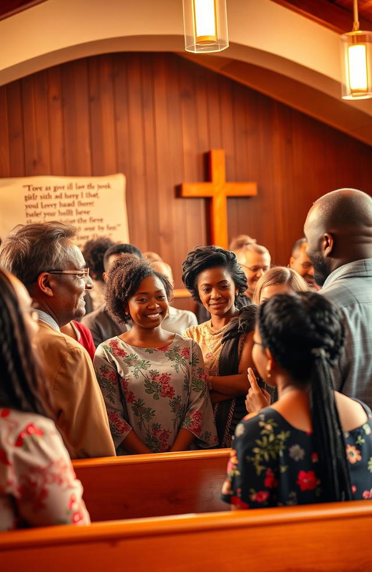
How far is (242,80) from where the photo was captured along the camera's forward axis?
6098 mm

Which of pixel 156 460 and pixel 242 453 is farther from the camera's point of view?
pixel 156 460

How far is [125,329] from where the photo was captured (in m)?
3.75

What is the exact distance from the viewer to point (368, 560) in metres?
1.52

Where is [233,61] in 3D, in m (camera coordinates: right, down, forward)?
(0.42, -1.98, 5.92)

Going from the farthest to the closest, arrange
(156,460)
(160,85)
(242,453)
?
1. (160,85)
2. (156,460)
3. (242,453)

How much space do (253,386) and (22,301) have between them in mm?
1103

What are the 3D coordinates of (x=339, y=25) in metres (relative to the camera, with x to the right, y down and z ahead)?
(1.19, -2.02, 5.21)

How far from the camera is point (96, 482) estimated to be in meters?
2.06

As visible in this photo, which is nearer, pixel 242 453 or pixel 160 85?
pixel 242 453

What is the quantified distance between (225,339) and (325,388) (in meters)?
1.25

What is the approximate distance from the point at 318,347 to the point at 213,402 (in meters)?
1.21

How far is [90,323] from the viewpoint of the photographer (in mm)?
3723

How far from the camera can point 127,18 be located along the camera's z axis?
4.82m

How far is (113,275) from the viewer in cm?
285

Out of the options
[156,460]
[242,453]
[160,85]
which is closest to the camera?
[242,453]

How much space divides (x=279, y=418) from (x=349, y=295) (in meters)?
0.69

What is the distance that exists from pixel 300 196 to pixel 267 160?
472 millimetres

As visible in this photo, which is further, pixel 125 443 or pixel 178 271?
pixel 178 271

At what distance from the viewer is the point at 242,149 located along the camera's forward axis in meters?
6.21

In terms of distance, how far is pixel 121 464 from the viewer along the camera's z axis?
6.77 ft

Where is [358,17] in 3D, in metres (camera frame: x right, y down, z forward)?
(1.36, -2.11, 5.27)

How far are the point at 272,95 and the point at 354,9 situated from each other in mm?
1930
